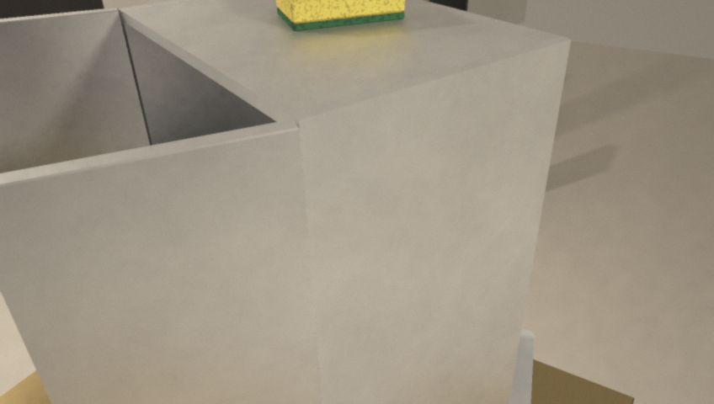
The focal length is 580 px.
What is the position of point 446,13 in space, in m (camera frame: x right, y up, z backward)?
(0.081, 0.169, -0.520)

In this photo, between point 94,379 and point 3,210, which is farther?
point 94,379

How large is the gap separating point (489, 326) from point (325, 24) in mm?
320

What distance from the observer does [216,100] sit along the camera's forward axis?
0.657 metres

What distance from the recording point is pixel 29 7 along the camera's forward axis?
2.074m

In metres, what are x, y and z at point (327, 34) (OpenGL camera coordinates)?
(-0.024, 0.136, -0.472)

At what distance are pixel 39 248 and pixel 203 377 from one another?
0.138 m

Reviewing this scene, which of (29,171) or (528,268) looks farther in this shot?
(528,268)

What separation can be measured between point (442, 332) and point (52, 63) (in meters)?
0.453

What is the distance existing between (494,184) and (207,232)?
0.241 metres

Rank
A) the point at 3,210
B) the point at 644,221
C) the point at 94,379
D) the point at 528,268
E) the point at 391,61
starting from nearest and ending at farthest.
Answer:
the point at 3,210 → the point at 94,379 → the point at 391,61 → the point at 528,268 → the point at 644,221

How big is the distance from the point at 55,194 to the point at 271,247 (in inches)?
4.75

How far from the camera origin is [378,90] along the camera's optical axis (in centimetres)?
36.2

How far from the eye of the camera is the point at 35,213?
0.930ft

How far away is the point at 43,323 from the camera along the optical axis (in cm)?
31.4

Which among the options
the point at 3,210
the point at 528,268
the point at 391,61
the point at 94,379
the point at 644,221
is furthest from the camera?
the point at 644,221

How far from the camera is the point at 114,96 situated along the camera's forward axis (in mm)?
600

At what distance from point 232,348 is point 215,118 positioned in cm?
35.7

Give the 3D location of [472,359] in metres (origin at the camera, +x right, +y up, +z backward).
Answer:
(0.114, -0.155, -0.567)

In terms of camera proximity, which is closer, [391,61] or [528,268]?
[391,61]

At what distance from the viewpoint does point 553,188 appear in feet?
9.164

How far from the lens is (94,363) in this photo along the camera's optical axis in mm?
339

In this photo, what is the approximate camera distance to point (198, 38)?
1.550ft
